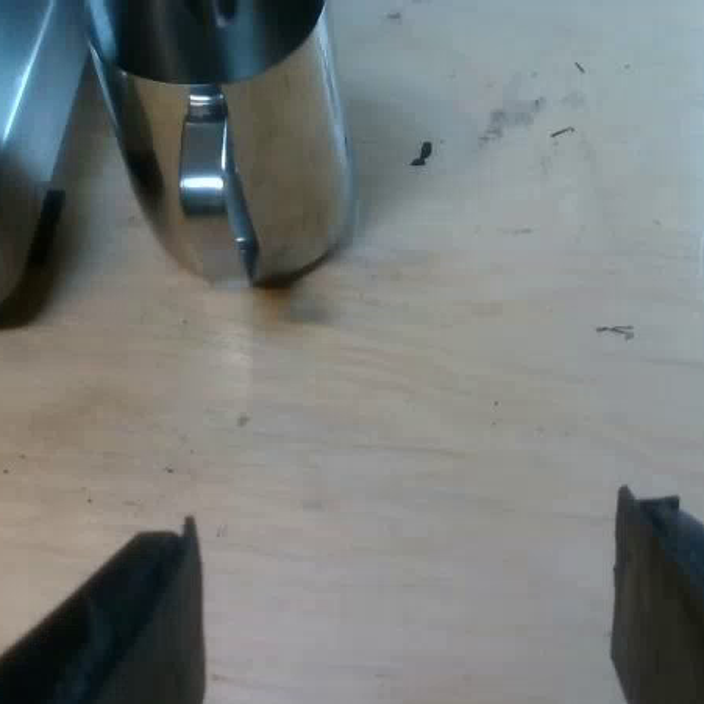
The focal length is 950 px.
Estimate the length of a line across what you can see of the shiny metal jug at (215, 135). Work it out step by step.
Actual span: about 7.1 cm
Edges: (122, 152), (342, 114)
Span in the image = sqrt((342 - 122)^2 + (152 - 114)^2) = 223 px
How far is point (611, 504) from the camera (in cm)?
29.7
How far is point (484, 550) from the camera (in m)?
0.29
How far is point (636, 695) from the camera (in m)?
0.12
